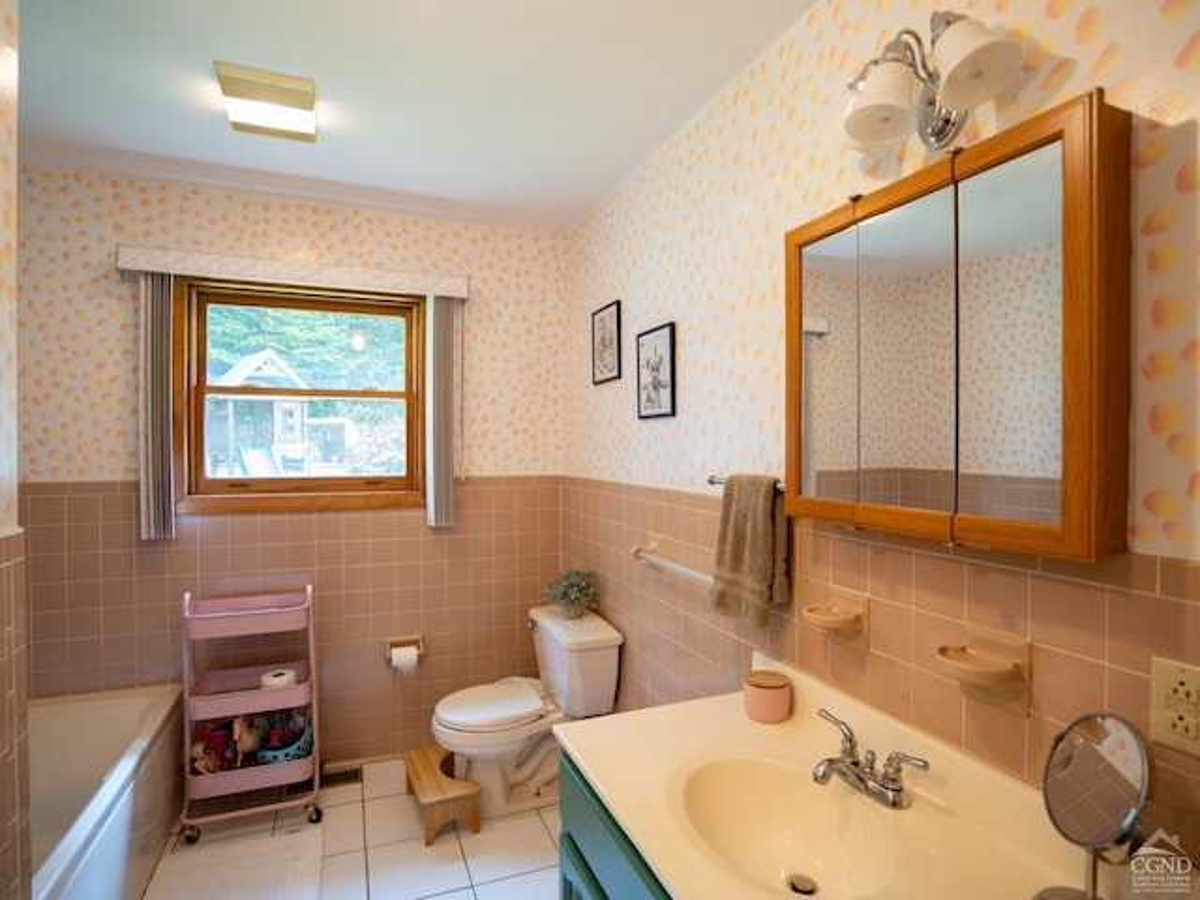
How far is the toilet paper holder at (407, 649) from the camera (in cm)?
279.9
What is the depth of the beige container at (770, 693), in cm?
146.8
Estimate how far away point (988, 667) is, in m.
1.01
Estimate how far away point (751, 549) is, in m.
1.54
